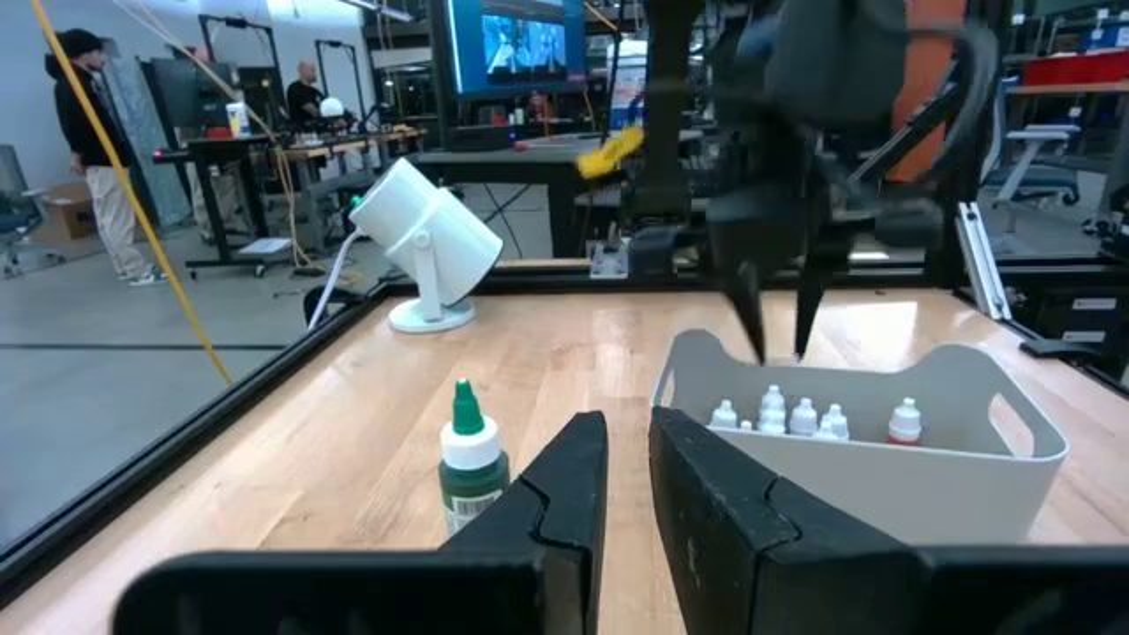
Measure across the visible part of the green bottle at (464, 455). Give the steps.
True size ≈ 2.9 cm
Edges: (442, 458), (504, 451)
Size in pixels = √((504 - 442)² + (458 - 451)²) = 62 px
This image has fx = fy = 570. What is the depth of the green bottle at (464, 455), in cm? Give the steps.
Depth = focal length · true size / size in pixels = 570 · 2.9 / 62 = 26.7 cm
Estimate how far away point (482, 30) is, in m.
1.199
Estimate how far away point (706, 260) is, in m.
0.357
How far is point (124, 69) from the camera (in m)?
3.304
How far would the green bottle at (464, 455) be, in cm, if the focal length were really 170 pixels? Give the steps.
Depth = focal length · true size / size in pixels = 170 · 2.9 / 62 = 8.0 cm
